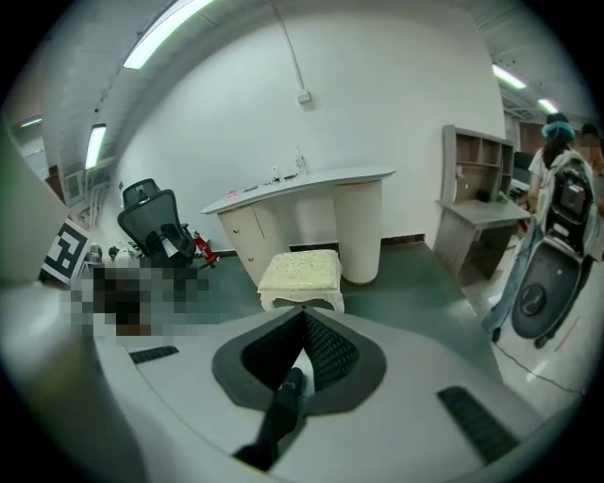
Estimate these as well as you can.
(1) The spot at (265, 165) to the stool at (300, 271), how far? Round it. Reply in plain English.
Solution: ~89 centimeters
(2) In this picture, how far from the camera is the spot at (281, 160)? Round it. Reply in plain English.
Solution: About 100 centimeters from the camera.
(3) ok so the spot at (201, 178) and the stool at (300, 271), which one is further away from the camera in this shot
Reply in plain English.
Solution: The spot at (201, 178) is further.
(4) What distance is there between the spot at (201, 178) and the spot at (281, 160)? Round it. Reply in plain English.
Solution: ~86 centimeters
(5) What is the depth value of the spot at (304, 181)? Round it. Reply in plain English.
Solution: 68 centimeters, roughly.
